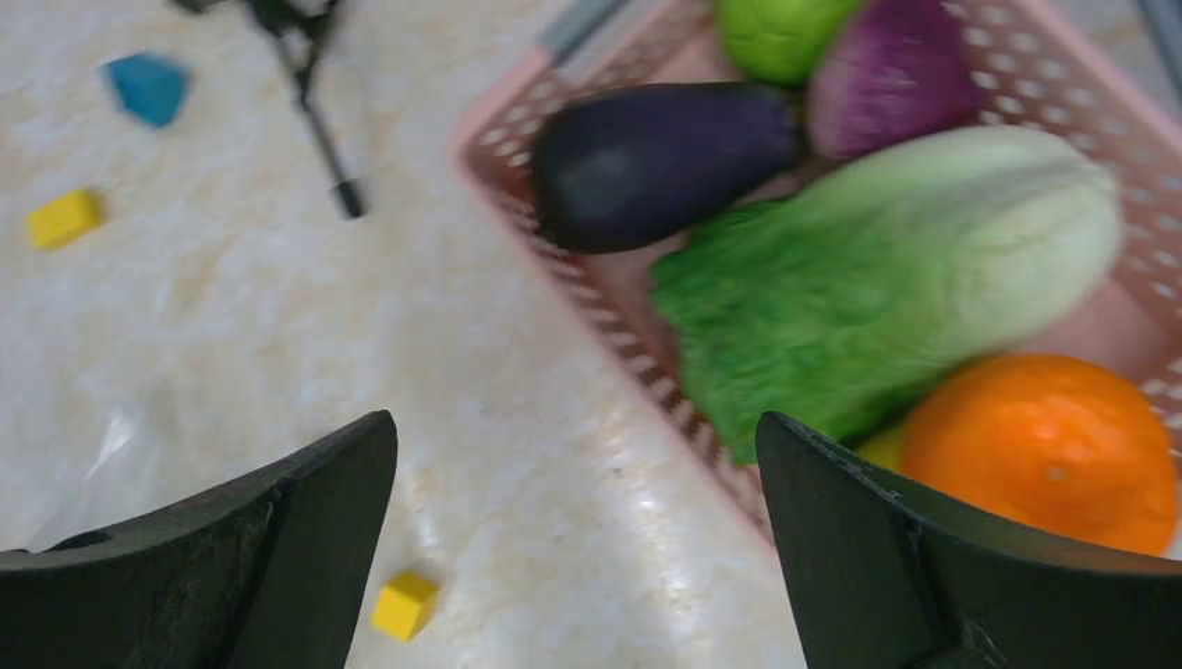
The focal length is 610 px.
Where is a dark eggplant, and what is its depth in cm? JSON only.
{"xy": [654, 152], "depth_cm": 25.9}
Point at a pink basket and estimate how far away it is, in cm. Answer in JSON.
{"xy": [622, 42], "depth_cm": 27.1}
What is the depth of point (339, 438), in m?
0.118
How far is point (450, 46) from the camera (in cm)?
35.7
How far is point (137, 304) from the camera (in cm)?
40.3
